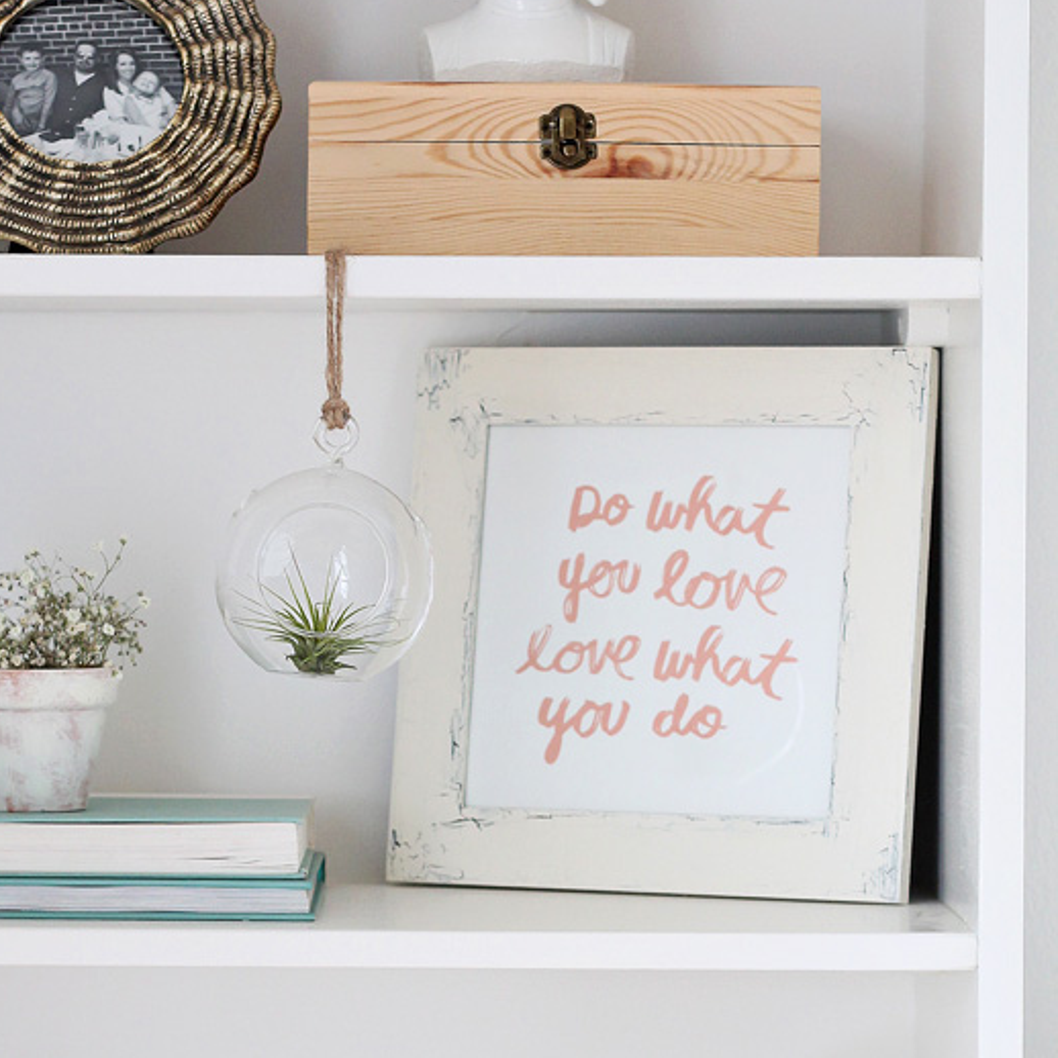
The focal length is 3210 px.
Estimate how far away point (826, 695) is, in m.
1.606
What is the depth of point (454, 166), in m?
1.532
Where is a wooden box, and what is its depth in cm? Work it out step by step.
Position in the image: (544, 205)
Edge pixels: (309, 170), (818, 174)
Span in the image = sqrt((818 - 309)^2 + (174 - 170)^2) = 509 px
Physical span ≈ 24.3 cm
Distance = focal length * physical span / span in the image = 3210 * 24.3 / 509 = 153.2 cm
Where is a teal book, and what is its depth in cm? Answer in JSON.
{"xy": [50, 895], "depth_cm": 154.1}
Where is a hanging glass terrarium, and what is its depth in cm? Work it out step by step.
Position in the image: (327, 554)
Edge pixels: (319, 679), (340, 258)
Span in the image = sqrt((340 - 319)^2 + (679 - 258)^2) = 422 px
Physical span ≈ 19.6 cm
Distance = focal length * physical span / span in the image = 3210 * 19.6 / 422 = 149.1 cm
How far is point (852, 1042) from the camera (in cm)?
169.9
